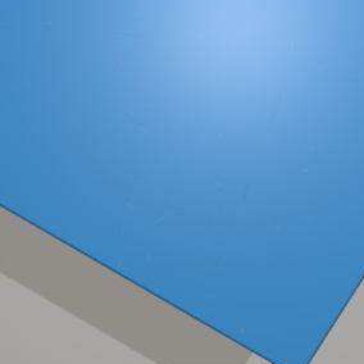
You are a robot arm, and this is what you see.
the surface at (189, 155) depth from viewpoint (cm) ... 34
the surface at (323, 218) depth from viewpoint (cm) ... 34
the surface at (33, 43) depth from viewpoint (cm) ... 34
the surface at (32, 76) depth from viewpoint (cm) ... 34
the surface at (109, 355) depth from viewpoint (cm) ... 113
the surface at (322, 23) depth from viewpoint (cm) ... 34
